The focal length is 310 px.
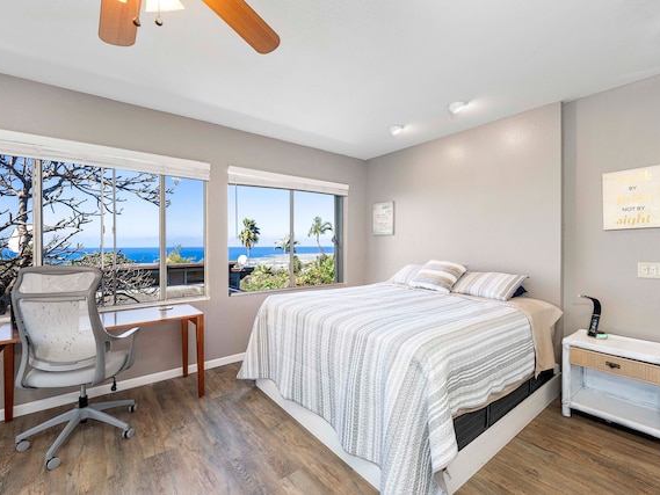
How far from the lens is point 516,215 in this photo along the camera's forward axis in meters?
3.03

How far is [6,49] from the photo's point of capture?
211 centimetres

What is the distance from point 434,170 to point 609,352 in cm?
247

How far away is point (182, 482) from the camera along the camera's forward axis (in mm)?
1744

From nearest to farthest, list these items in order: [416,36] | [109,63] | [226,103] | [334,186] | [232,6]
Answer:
1. [232,6]
2. [416,36]
3. [109,63]
4. [226,103]
5. [334,186]

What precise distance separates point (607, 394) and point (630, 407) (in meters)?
0.19

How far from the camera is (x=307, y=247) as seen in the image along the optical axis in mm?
4343

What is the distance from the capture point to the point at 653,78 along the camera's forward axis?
230 cm

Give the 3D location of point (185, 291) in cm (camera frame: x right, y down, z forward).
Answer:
(-150, 46, 329)

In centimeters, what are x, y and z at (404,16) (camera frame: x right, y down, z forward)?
(42, -129, 173)

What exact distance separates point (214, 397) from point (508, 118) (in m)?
3.81

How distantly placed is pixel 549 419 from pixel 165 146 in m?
4.06

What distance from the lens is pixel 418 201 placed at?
4014mm

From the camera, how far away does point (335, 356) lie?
1.92m

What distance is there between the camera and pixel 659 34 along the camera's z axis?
1849 millimetres

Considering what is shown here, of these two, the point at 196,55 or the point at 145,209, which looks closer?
the point at 196,55

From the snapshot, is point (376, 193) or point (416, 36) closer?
point (416, 36)

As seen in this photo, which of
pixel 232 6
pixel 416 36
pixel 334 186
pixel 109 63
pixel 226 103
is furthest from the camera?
pixel 334 186

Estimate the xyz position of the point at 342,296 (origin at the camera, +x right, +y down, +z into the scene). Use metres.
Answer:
(0.12, 0.44, 2.79)

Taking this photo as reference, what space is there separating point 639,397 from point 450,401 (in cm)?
195

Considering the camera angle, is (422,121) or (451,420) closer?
(451,420)

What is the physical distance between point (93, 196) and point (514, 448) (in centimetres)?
383

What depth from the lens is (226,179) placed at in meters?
3.44
